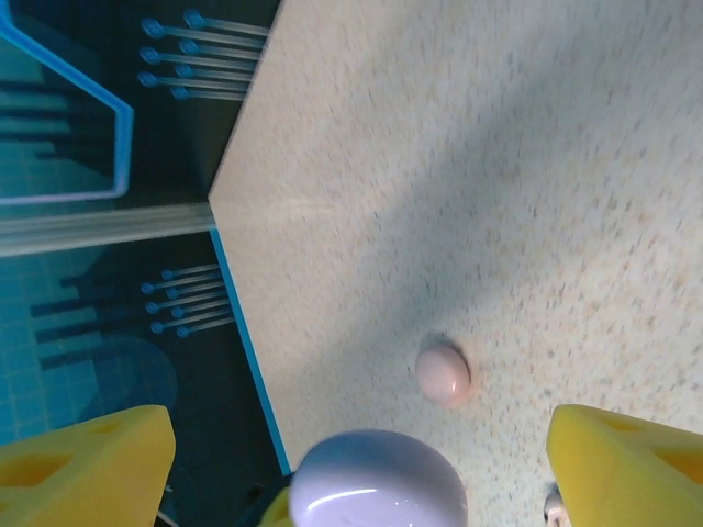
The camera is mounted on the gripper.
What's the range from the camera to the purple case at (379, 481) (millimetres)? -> From the viewpoint of this photo, the purple case at (379, 481) is 104 mm away.
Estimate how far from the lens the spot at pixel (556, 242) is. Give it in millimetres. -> The z-distance from the camera to the spot at pixel (556, 242) is 251 mm.
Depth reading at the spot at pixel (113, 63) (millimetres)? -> The z-distance from the camera to the spot at pixel (113, 63) is 470 mm.
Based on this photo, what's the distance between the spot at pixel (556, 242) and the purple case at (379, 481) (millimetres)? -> From the spot at pixel (556, 242) to the purple case at (379, 481) it is 197 mm.
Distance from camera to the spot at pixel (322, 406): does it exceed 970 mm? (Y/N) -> N.
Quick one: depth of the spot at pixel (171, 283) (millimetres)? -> The spot at pixel (171, 283) appears at a camera distance of 785 mm.
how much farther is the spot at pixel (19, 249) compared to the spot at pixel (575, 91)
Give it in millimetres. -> The camera's distance to the spot at pixel (19, 249) is greater than its distance to the spot at pixel (575, 91) by 455 mm.
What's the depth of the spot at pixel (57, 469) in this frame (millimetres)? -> The scene depth at the spot at pixel (57, 469) is 66 mm.
